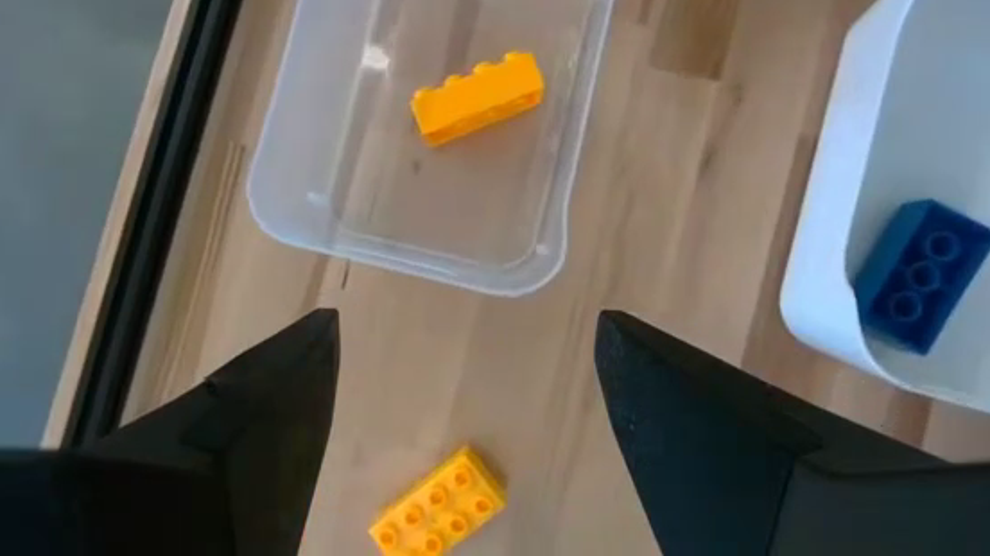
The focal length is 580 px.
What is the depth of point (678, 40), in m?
0.310
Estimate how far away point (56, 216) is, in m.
1.258
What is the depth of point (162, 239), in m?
0.340
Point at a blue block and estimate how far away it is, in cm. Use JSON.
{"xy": [924, 269], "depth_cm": 26.4}
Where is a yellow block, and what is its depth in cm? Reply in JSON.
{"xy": [436, 504], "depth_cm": 29.0}
